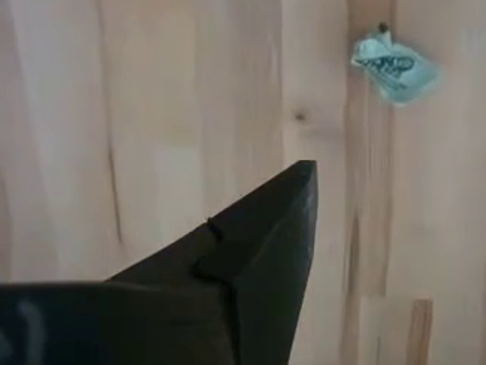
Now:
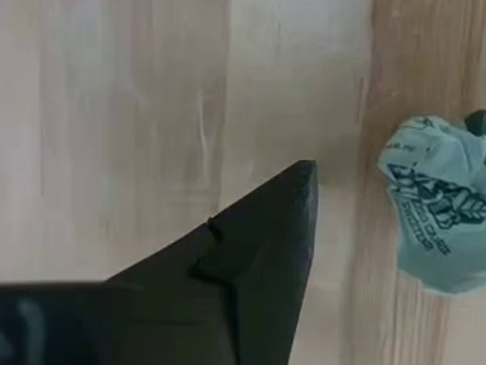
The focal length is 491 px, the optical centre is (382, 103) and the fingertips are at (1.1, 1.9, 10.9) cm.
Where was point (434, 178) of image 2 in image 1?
[379, 58]
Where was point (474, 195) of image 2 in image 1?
[400, 57]
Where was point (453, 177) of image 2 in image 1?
[388, 54]
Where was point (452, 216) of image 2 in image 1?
[397, 71]
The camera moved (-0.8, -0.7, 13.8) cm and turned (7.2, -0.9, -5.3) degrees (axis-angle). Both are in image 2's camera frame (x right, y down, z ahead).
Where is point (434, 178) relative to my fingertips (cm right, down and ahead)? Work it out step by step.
Same point in image 1: (379, 58)
Lens distortion: small
With the camera's turn undone = (379, 58) rotated by (-7.2, 0.9, 5.3) degrees = (388, 120)
Shift in y = 120 - 178 = -58 px
Pixels from centre = 120 - 103 = 17 px
Depth = (focal length * move down - pixels from centre * move ahead) / shift = (491 * (-0.7) - 17 * 13.8) / (-58) = (-343.7 - 234.6) / (-58) = -578.3 / (-58) = 10.0 cm
Right of the camera = (x - centre x) * depth / focal length = (434 - 382) * 10.0 / 491 = 1.1 cm
Down from the camera = (y - centre y) * depth / focal length = (178 - 103) * 10.0 / 491 = 1.5 cm
From the fingertips = (right, down, depth) - fingertips = (1.1, 1.5, 10.0) - (1.1, 1.9, 10.9) = (0.0, -0.4, -0.9) cm
If I closed now, would that point be between the fingertips? yes
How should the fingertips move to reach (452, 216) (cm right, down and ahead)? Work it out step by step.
Same point in image 1: (397, 71)
Lens distortion: small
With the camera's turn undone = (397, 71) rotated by (-7.2, 0.9, 5.3) degrees = (405, 135)
Shift in y = 135 - 216 = -81 px
Pixels from centre = 135 - 103 = 32 px
Depth = (focal length * move down - pixels from centre * move ahead) / shift = (491 * (-0.7) - 32 * 13.8) / (-81) = (-343.7 - 441.6) / (-81) = -785.3 / (-81) = 9.7 cm
Right of the camera = (x - centre x) * depth / focal length = (452 - 382) * 9.7 / 491 = 1.4 cm
Down from the camera = (y - centre y) * depth / focal length = (216 - 103) * 9.7 / 491 = 2.2 cm
From the fingertips = (right, down, depth) - fingertips = (1.4, 2.2, 9.7) - (1.1, 1.9, 10.9) = (0.3, 0.3, -1.2) cm
If I closed now, would that point be between the fingertips? yes
